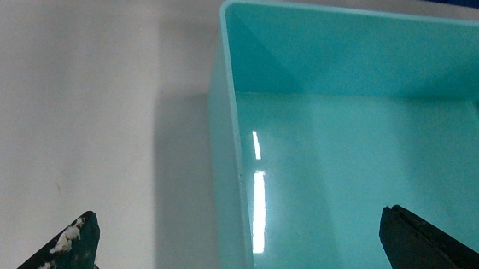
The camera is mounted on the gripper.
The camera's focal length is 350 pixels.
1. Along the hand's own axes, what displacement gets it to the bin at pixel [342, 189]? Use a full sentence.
You'd move 98 millimeters to the right, 104 millimeters down and 148 millimeters forward.
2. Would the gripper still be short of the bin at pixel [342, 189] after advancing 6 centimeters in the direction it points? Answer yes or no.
yes
